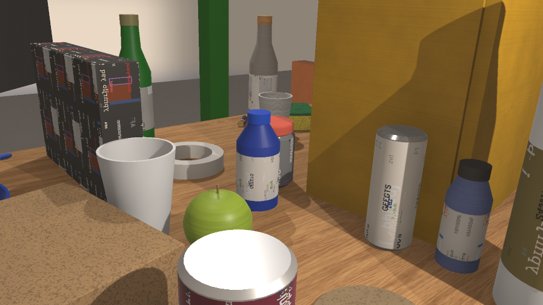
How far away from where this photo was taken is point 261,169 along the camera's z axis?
546 millimetres

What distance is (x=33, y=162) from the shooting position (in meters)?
0.70

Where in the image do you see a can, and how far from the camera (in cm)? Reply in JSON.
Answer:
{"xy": [395, 186], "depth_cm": 45.6}

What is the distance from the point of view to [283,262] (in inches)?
10.38

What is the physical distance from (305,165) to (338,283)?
32.3 cm

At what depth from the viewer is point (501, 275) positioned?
0.40 meters

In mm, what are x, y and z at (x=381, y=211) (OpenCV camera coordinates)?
(119, 64, 471)

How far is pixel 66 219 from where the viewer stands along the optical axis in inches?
15.65

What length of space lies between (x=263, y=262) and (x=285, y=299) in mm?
25

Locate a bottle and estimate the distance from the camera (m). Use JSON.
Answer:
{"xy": [465, 218], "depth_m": 0.430}

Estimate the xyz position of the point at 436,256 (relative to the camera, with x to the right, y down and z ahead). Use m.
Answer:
(0.178, 0.113, 0.469)

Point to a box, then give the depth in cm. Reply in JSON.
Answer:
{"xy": [85, 106], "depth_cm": 54.2}

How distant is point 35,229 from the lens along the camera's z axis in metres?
0.38

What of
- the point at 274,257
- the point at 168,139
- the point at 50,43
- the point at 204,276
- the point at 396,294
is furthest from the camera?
the point at 168,139

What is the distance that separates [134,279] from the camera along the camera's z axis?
333 millimetres

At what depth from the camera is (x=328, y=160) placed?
0.58 meters

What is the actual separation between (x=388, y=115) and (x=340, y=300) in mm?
221

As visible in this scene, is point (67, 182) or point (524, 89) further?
point (524, 89)

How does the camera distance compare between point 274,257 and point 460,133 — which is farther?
point 460,133

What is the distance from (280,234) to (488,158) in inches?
10.11
